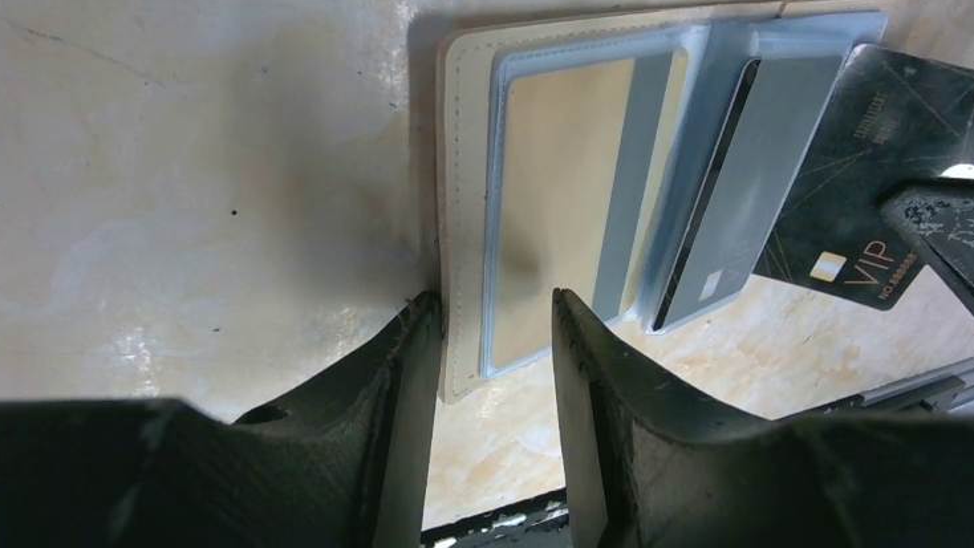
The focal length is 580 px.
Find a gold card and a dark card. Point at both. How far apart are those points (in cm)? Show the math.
Gold card: pixel (559, 203), depth ≈ 14.7 cm
Dark card: pixel (745, 177), depth ≈ 17.2 cm
Offset in the image plane ≈ 6.0 cm
Depth offset = 17.2 - 14.7 = 2.5 cm
Straight-line distance = √(offset in the image plane² + depth offset²) = √(6.0² + 2.5²) = 6.5 cm
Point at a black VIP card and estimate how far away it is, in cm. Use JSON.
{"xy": [917, 137], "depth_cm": 17.8}
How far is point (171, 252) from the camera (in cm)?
11.2
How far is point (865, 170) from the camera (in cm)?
18.7
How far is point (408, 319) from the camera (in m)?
0.12
